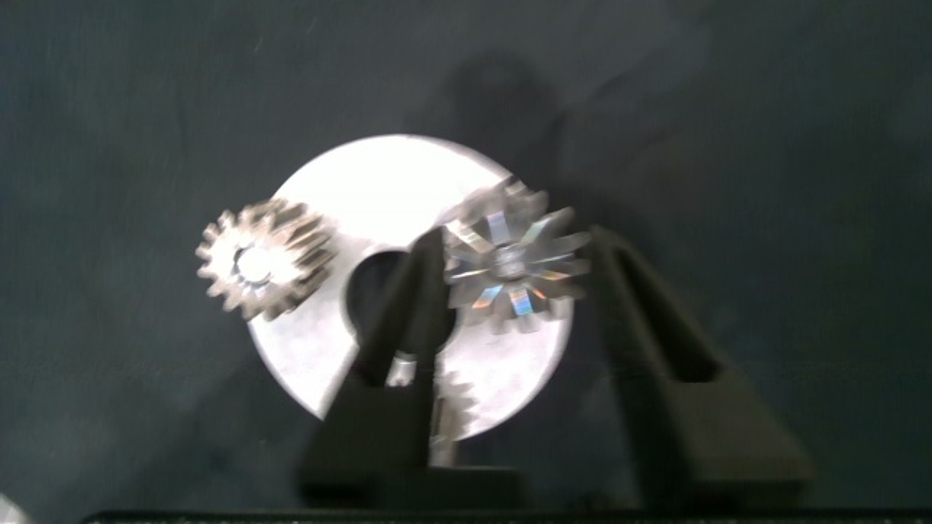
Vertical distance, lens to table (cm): 18.8
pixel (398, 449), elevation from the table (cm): 13.0
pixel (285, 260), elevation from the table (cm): 2.7
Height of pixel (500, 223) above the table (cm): 6.0
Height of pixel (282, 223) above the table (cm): 2.0
